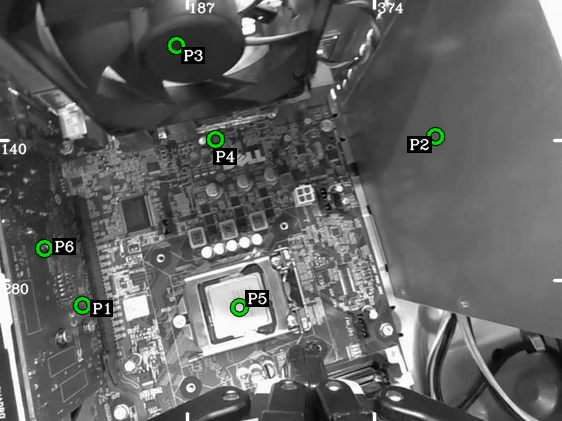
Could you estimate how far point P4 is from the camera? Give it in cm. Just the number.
21.6
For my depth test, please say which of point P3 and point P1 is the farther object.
point P1
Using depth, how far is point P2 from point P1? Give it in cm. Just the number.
18.2
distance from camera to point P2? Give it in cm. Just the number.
13.9
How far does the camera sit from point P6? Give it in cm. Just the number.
15.2
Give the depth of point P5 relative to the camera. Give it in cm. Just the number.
19.7
